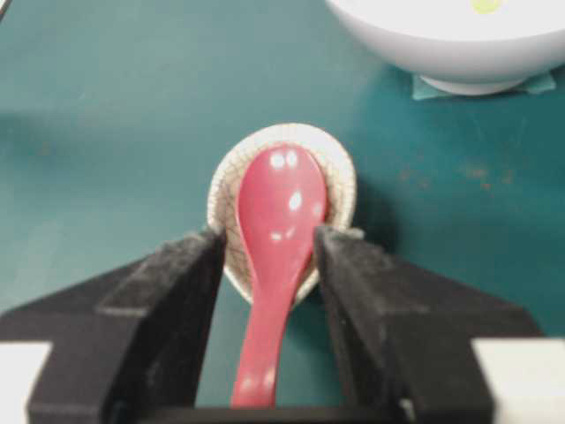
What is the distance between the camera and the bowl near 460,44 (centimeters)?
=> 20.6 centimeters.
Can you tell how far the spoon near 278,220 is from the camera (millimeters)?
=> 232 millimeters.
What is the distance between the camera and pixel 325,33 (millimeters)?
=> 328 millimeters.
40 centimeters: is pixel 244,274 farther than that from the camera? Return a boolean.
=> False
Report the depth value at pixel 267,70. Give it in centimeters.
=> 32.0 centimeters.
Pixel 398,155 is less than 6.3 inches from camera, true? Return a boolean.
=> False
